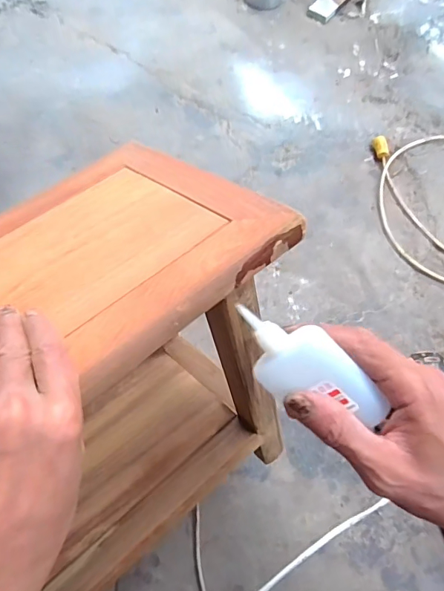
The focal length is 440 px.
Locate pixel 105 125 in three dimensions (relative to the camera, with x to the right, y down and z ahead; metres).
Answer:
(-0.231, -0.335, 0.865)

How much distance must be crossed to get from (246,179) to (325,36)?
479 mm

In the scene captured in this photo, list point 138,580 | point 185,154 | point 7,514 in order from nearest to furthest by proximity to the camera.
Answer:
point 7,514, point 138,580, point 185,154

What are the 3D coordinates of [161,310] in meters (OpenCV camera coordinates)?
(-0.040, 0.010, 0.285)

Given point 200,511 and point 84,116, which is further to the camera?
point 84,116

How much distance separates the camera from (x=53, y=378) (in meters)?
0.236

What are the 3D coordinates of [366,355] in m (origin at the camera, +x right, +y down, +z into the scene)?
(0.083, 0.035, 0.265)

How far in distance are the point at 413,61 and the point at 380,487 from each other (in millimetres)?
1103

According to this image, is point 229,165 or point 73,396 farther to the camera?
point 229,165

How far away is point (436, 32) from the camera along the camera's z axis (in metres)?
1.127

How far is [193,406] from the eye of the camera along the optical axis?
51.8cm

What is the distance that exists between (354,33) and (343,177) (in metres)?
0.446

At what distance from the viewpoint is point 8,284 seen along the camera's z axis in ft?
1.048

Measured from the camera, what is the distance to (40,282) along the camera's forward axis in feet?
1.038

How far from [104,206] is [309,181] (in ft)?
1.883

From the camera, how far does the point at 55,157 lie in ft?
2.673

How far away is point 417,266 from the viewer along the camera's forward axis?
815mm

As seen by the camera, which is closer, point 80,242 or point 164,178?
point 80,242

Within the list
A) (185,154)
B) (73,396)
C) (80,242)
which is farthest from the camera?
(185,154)

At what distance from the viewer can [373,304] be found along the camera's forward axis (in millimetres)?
768

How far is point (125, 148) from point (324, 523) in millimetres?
528

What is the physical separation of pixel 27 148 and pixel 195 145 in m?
0.321

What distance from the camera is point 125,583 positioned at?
54.2 centimetres
